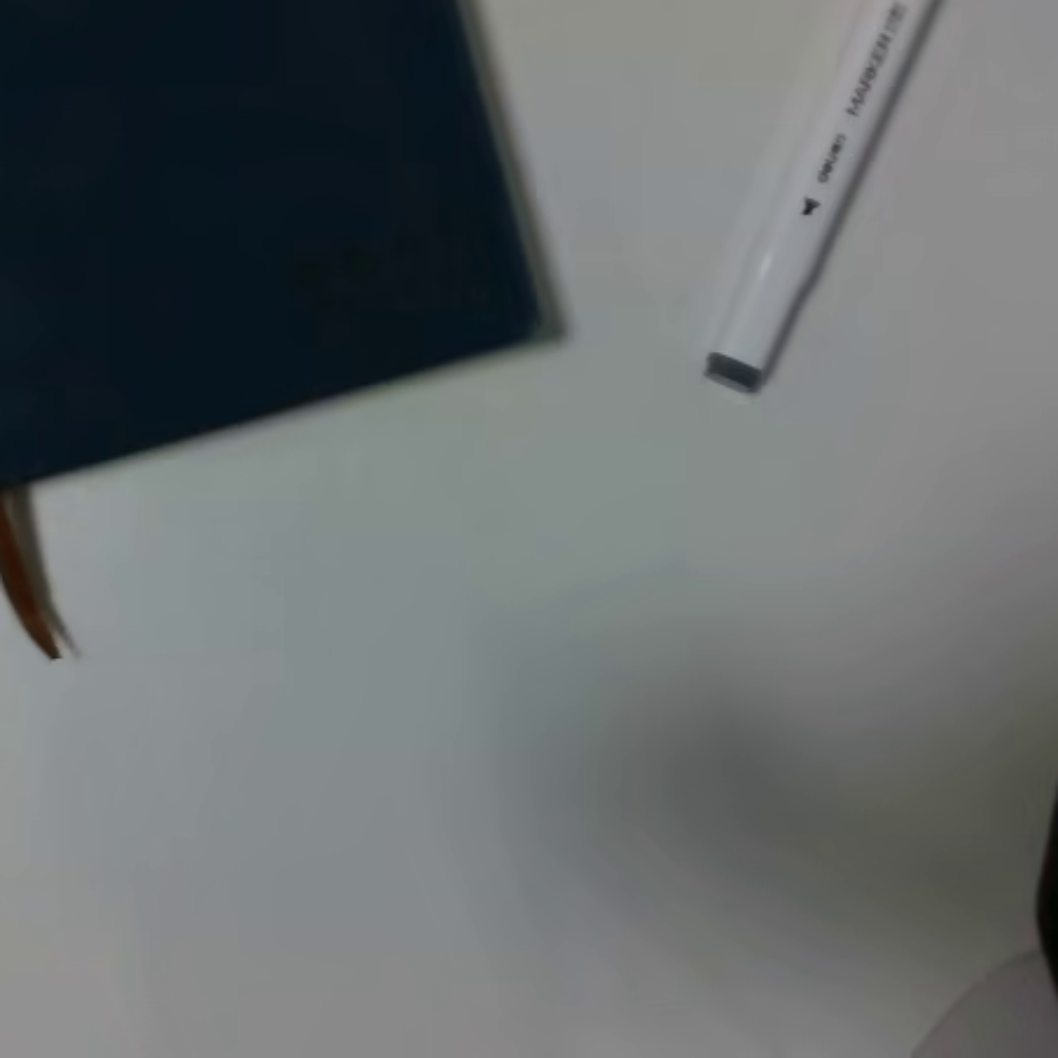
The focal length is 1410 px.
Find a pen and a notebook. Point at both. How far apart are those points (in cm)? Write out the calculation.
Pen: pixel (823, 159), depth: about 35.8 cm
Notebook: pixel (143, 185), depth: about 33.3 cm
Offset across the image: about 16.7 cm
Depth offset = 35.8 - 33.3 = 2.5 cm
Distance = sqrt(offset across the image^2 + depth offset^2) = sqrt(16.7^2 + 2.5^2) = 16.9 cm
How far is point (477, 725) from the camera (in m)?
0.353
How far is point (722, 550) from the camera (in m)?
0.356
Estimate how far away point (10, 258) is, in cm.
33.3
